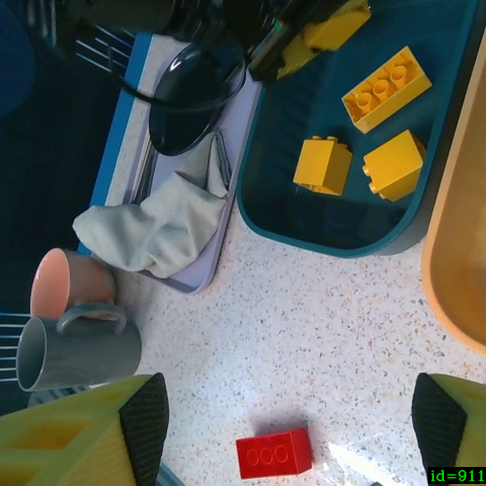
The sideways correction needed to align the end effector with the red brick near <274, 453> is 0.9 centimeters to the left.
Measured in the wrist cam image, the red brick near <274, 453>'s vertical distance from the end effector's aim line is 22.0 centimeters down.
